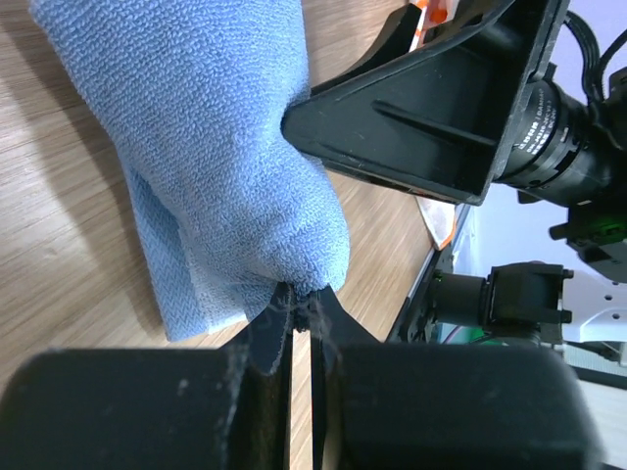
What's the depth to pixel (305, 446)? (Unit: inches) About 3.7 in.
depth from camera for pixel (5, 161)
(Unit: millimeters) 109 mm.
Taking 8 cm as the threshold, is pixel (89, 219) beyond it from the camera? yep
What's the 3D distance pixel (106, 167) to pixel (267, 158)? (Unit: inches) Close to 2.3 in.
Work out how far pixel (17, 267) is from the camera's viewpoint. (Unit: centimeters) The camera is 11.3 cm from pixel (17, 267).
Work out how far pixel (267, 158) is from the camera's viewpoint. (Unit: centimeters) Looks like 12.7 cm.
